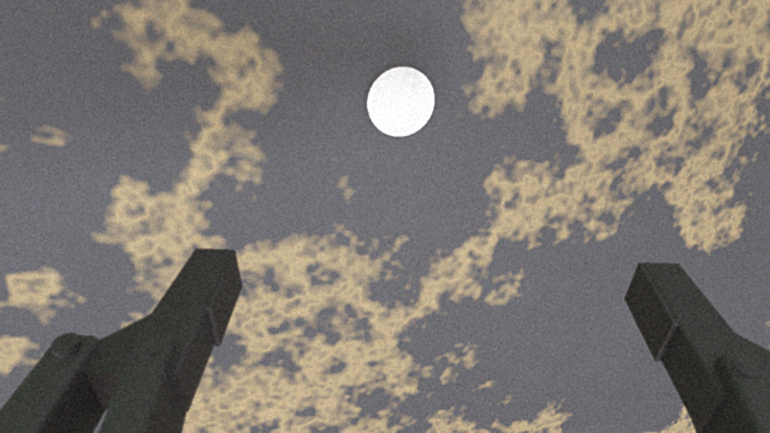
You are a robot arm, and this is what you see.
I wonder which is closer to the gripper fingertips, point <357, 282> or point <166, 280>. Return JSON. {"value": "point <357, 282>"}
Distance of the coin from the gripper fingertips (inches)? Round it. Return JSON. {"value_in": 3}
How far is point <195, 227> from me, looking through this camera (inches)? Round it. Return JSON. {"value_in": 7}
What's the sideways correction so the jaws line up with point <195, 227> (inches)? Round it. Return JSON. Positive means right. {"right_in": -3}
